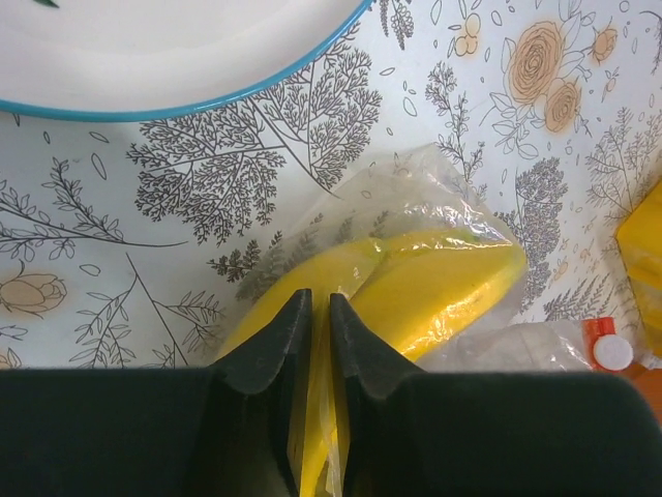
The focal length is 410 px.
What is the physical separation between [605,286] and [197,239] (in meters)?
0.39

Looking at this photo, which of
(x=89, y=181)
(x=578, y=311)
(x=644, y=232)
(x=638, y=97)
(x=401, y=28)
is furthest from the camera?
(x=578, y=311)

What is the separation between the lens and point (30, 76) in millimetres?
103

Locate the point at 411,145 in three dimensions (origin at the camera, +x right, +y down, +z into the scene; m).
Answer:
(0.042, -0.051, 0.192)

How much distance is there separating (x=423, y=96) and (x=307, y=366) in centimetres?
13.0

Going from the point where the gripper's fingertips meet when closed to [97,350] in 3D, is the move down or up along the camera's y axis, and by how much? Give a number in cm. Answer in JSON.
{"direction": "down", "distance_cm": 2.2}

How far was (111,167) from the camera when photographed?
5.35 inches

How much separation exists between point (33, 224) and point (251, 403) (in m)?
0.13

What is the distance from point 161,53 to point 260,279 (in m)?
0.10

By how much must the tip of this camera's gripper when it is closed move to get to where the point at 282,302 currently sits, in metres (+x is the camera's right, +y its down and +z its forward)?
(-0.013, 0.001, 0.001)

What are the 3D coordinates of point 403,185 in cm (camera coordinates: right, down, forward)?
(4.0, -3.3, 20.1)

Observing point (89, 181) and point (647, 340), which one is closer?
point (89, 181)

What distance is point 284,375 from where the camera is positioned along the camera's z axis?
0.252 ft

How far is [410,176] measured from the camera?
0.20 metres

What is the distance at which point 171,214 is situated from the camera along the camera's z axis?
0.502ft

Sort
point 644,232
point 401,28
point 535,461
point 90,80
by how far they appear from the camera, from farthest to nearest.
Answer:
point 644,232, point 401,28, point 90,80, point 535,461

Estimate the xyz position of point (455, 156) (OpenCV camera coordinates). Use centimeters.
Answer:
(6.9, -4.9, 21.0)

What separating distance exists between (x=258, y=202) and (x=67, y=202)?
0.07 metres

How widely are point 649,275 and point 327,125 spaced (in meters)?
0.33

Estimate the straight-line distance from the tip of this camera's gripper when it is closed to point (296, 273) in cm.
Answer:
1.5

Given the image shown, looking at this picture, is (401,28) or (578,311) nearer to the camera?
(401,28)

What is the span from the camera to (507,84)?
0.20 metres

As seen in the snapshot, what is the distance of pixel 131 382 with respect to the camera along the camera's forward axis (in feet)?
0.11

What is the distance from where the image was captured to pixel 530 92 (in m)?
0.21

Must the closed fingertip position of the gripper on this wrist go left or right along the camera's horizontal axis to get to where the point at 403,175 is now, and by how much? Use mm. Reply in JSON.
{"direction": "right", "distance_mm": 41}

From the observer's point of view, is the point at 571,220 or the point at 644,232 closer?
the point at 571,220

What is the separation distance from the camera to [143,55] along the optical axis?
0.12 m
